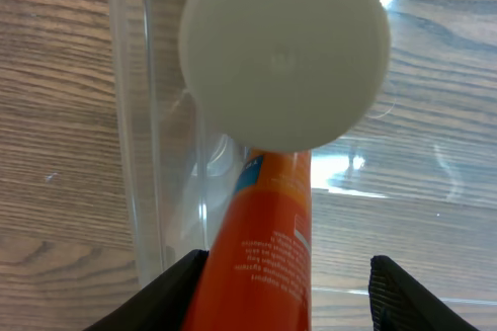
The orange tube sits 2.9cm from the gripper's fingertips.
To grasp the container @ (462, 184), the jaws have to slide right.
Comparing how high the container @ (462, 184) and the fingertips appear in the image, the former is higher.
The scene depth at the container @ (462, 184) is 18.1cm.
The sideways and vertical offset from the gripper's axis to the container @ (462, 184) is 9.7cm right and 2.4cm down.
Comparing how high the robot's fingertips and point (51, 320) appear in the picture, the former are higher.
